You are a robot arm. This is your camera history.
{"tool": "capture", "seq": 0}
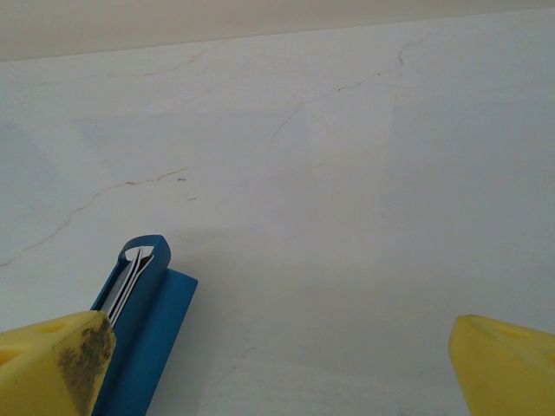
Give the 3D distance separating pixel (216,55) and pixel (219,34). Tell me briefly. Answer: The distance separating pixel (216,55) and pixel (219,34) is roughly 2.7 inches.
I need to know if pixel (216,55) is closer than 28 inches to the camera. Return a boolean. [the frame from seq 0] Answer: true
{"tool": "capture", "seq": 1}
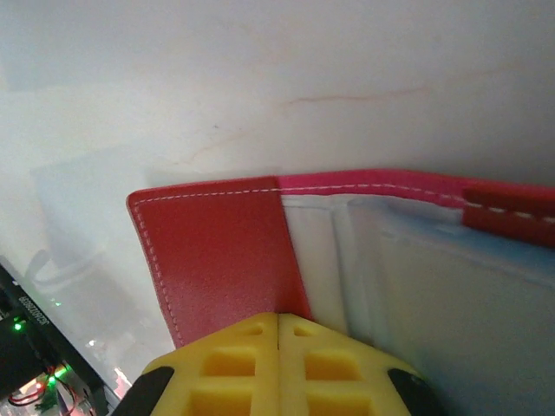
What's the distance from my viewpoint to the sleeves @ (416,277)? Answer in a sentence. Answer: Looking through the camera, the sleeves @ (416,277) are about 2.5 inches away.
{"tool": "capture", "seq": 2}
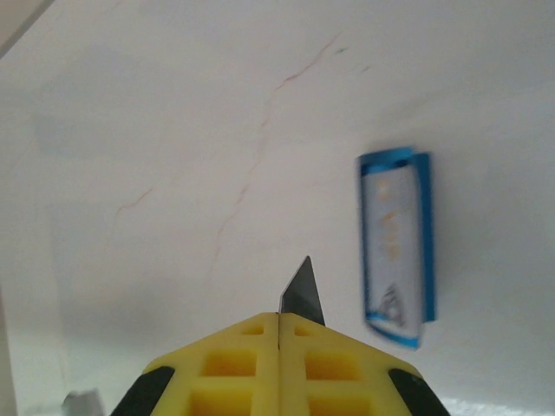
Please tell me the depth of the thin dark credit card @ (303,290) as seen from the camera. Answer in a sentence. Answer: In camera coordinates, the thin dark credit card @ (303,290) has a depth of 4.7 inches.
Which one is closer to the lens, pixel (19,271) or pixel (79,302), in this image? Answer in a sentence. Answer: Checking pixel (19,271) against pixel (79,302), the one with less depth is pixel (79,302).
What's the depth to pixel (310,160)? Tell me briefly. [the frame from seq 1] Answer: Along the camera's viewing axis, pixel (310,160) is 2.9 inches out.
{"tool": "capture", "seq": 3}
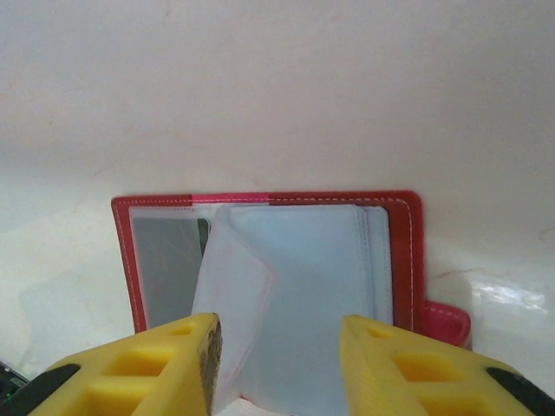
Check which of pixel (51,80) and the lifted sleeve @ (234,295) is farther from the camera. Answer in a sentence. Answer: Looking at pixel (51,80) and the lifted sleeve @ (234,295), the one further back is pixel (51,80).
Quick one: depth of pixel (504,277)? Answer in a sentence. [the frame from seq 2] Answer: As far as I can tell, pixel (504,277) is 7.5 inches from the camera.
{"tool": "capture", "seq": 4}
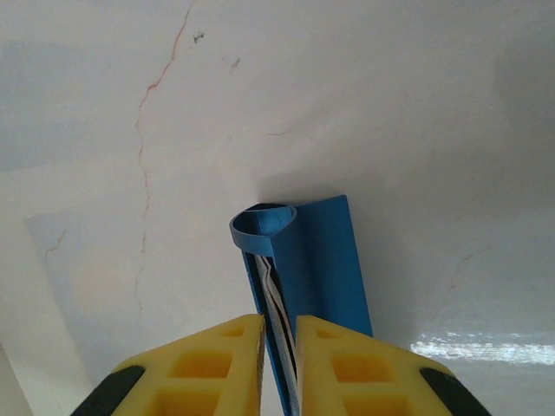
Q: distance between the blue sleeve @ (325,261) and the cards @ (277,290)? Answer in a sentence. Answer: Going straight from the blue sleeve @ (325,261) to the cards @ (277,290) covers 1.0 inches.
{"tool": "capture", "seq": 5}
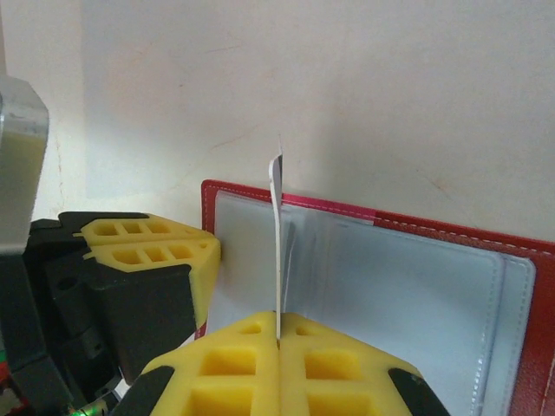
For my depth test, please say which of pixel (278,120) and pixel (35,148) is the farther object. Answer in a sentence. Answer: Between pixel (278,120) and pixel (35,148), the greater distance from the camera belongs to pixel (278,120).
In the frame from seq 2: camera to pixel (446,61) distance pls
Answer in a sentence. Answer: Seen from the camera, pixel (446,61) lies at a depth of 7.9 inches.
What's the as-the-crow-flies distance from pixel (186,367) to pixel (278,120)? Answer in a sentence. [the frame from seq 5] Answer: The real-world distance between pixel (186,367) and pixel (278,120) is approximately 4.4 inches.
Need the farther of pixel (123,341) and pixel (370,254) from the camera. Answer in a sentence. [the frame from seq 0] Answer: From the camera's viewpoint, the farther of pixel (123,341) and pixel (370,254) is pixel (370,254).
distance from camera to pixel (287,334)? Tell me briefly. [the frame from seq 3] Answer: The distance from the camera to pixel (287,334) is 6.2 inches.
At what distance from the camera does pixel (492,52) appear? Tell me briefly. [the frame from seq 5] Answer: In camera coordinates, pixel (492,52) has a depth of 3.7 inches.
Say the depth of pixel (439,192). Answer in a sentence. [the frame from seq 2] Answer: The estimated depth of pixel (439,192) from the camera is 8.2 inches.
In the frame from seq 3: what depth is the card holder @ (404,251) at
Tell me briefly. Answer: The card holder @ (404,251) is at a depth of 4.8 inches.
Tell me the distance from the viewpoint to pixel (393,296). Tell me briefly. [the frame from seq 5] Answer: The range from the camera to pixel (393,296) is 4.7 inches.
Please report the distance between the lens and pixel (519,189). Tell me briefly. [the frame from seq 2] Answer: Measured from the camera, pixel (519,189) is 7.3 inches away.
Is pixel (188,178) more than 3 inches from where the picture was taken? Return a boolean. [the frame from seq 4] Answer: true
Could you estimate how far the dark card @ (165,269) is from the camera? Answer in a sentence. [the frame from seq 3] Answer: As far as I can tell, the dark card @ (165,269) is 7.5 inches from the camera.
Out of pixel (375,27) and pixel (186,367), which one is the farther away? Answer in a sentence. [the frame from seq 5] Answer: Comparing pixel (375,27) with pixel (186,367), the object at greater depth is pixel (375,27).
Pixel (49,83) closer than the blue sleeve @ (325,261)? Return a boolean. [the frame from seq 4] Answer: false
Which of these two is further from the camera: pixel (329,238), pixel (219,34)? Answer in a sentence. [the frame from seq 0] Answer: Of pixel (329,238) and pixel (219,34), the more remote from the camera is pixel (219,34).
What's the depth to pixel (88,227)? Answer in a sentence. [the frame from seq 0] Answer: As far as I can tell, pixel (88,227) is 9.4 inches from the camera.
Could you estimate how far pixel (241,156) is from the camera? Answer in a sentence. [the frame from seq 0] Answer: As far as I can tell, pixel (241,156) is 10.3 inches from the camera.
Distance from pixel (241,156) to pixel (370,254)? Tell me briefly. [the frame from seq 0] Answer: The 3D distance between pixel (370,254) and pixel (241,156) comes to 4.9 inches.
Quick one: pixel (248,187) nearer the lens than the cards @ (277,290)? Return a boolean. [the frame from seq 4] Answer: false
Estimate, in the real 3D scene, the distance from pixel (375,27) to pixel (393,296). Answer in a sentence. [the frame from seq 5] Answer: The real-world distance between pixel (375,27) and pixel (393,296) is approximately 3.7 inches.
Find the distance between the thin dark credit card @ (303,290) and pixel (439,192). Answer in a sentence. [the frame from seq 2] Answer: Measured in 3D, the distance from the thin dark credit card @ (303,290) to pixel (439,192) is 5.2 inches.
